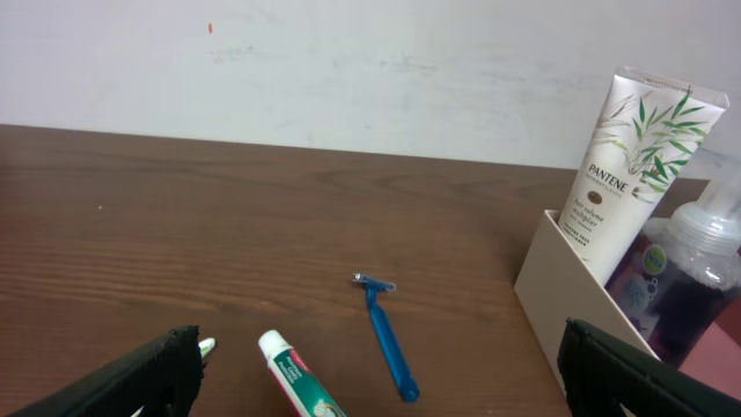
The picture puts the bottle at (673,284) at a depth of 256 mm.
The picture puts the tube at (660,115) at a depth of 233 mm.
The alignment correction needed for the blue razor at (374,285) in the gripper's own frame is 1 mm right and 146 mm down.
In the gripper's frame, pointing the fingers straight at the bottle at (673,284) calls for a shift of 207 mm right and 87 mm down.
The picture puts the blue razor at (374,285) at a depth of 352 mm.
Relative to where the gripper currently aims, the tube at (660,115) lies 180 mm right and 23 mm up.
